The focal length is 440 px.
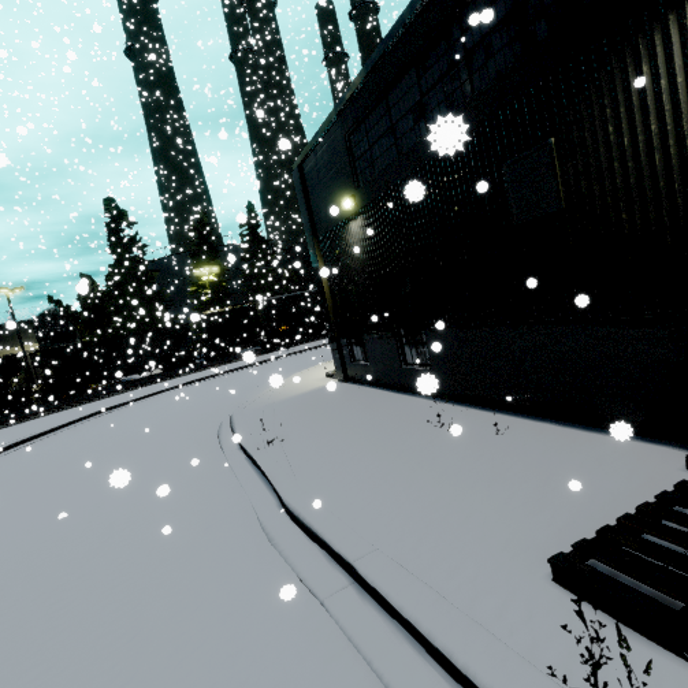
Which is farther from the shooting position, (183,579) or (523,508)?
(183,579)

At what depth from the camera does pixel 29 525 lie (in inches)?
350

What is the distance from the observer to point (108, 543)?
716 centimetres

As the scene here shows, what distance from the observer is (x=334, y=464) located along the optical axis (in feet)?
25.2

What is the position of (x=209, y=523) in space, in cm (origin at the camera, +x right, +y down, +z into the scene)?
(-213, 288, 707)

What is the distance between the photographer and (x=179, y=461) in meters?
11.1

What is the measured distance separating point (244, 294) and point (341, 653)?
54.2 m

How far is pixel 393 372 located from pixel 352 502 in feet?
22.1

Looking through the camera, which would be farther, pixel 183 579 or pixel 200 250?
pixel 200 250

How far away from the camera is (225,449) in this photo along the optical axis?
11055 mm

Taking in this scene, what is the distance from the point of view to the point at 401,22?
8526mm

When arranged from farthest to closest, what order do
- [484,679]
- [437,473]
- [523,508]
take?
1. [437,473]
2. [523,508]
3. [484,679]

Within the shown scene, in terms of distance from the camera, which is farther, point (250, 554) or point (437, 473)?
point (437, 473)

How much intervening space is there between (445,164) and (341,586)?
747 cm

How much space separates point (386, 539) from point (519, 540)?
1.42m

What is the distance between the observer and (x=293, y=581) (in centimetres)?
496

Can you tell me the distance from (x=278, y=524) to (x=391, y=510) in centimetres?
179

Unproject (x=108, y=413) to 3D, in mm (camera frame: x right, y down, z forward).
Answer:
(-12582, 3774, 23928)

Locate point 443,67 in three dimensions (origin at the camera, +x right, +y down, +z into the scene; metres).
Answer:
(1.88, -5.15, 8.15)

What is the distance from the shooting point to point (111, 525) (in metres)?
7.90

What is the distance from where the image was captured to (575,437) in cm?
653

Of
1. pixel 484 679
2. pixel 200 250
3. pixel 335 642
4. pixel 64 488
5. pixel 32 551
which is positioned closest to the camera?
pixel 484 679

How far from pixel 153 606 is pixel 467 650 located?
378 cm
